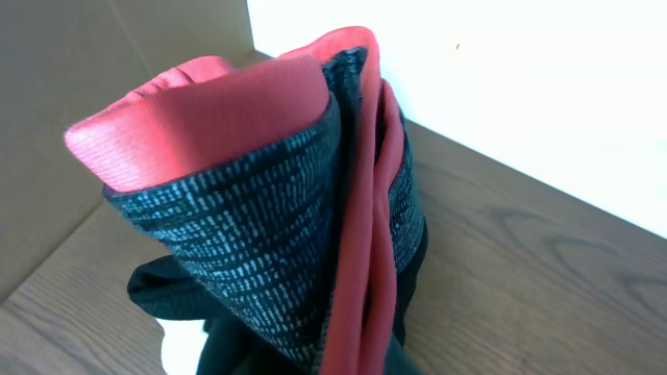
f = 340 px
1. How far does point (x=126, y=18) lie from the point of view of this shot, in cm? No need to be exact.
41cm
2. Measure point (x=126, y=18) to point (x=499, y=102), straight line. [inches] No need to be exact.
20in
